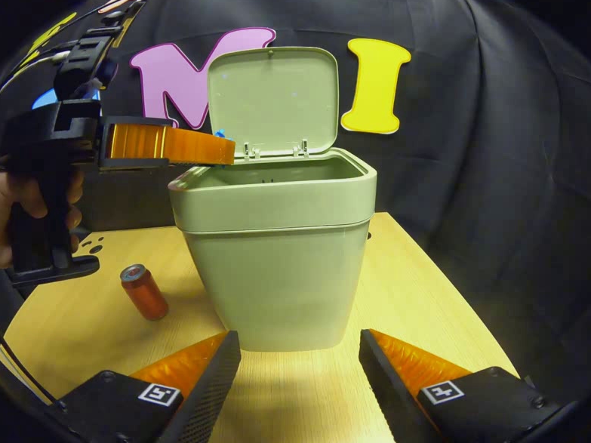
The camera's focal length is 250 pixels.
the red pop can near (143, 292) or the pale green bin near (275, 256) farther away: red pop can
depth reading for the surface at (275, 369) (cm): 28.4
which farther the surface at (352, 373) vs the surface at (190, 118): surface at (190, 118)
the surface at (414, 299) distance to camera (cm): 38.1
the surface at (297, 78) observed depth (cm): 29.7
